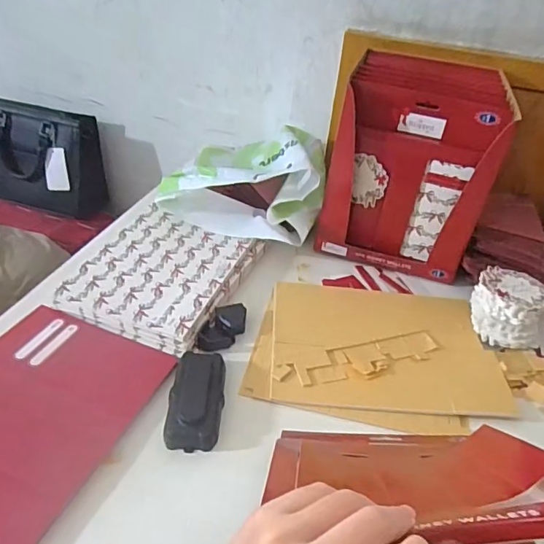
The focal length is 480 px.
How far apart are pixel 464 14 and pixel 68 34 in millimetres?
703

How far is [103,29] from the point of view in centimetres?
91.3

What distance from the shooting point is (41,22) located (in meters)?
0.909

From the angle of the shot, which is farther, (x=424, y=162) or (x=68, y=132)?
(x=68, y=132)

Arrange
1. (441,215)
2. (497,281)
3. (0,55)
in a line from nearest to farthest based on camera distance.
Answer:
1. (497,281)
2. (441,215)
3. (0,55)

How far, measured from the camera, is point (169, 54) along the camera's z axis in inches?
35.57

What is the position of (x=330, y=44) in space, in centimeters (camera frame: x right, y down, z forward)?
(9.7, -37.4, 79.7)

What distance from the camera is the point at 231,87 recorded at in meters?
0.889

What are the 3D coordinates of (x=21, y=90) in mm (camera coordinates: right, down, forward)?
(-513, -372, 991)

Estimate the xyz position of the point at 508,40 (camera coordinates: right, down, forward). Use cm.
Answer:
(35.3, -34.5, 72.2)

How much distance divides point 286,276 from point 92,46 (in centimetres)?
62.7

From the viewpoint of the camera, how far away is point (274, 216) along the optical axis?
2.225 feet

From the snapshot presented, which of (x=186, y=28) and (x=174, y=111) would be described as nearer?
(x=186, y=28)

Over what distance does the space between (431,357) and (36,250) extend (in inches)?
26.62

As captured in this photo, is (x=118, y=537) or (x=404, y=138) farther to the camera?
(x=404, y=138)

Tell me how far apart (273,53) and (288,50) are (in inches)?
1.11

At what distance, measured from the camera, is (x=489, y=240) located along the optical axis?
2.123 feet

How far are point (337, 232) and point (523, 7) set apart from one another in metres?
0.421

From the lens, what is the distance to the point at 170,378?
0.506 m

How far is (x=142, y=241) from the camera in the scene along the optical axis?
66.4 cm

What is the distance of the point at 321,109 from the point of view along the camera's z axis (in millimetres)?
846

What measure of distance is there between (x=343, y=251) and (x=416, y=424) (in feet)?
0.957

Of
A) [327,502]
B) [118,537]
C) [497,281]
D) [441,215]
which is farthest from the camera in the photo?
[441,215]
